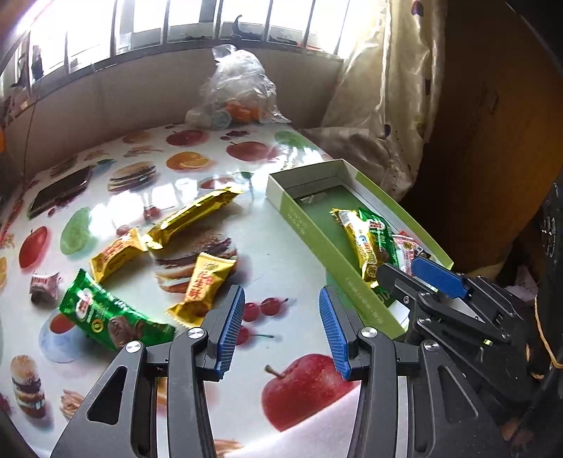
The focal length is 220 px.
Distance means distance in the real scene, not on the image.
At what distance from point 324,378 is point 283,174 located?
0.246 meters

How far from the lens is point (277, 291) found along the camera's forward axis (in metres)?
0.209

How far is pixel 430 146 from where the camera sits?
56.1 centimetres

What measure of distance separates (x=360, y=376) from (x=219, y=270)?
161 mm

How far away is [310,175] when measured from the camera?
31.7 centimetres

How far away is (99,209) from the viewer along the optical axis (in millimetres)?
237

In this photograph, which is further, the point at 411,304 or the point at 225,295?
the point at 225,295

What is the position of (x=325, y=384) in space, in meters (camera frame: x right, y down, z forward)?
(0.040, 0.129, 0.154)

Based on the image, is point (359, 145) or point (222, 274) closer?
point (222, 274)

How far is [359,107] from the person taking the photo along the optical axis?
2.022ft

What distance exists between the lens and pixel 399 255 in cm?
23.6

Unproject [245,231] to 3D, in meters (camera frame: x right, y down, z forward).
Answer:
(-0.041, -0.006, 0.252)

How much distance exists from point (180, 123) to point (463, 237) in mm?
1062

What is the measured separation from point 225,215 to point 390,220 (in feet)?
0.776

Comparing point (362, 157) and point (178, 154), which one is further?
point (362, 157)

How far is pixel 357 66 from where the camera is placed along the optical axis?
0.524 metres

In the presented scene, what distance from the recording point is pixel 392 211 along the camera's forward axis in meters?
0.287
